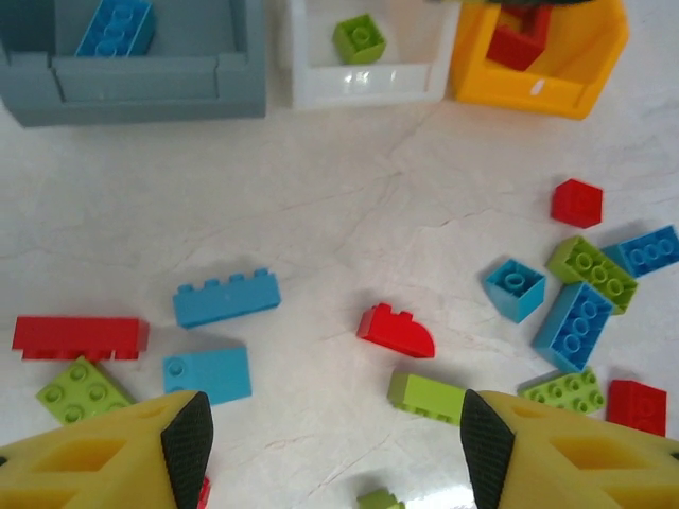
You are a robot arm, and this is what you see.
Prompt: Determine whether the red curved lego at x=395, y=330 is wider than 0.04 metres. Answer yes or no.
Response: No

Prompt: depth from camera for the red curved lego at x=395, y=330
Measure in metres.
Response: 0.273 metres

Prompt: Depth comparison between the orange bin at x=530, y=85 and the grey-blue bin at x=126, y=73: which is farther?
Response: The orange bin

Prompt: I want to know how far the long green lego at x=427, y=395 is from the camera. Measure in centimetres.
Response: 26.6 centimetres

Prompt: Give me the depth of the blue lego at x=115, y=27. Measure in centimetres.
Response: 28.9 centimetres

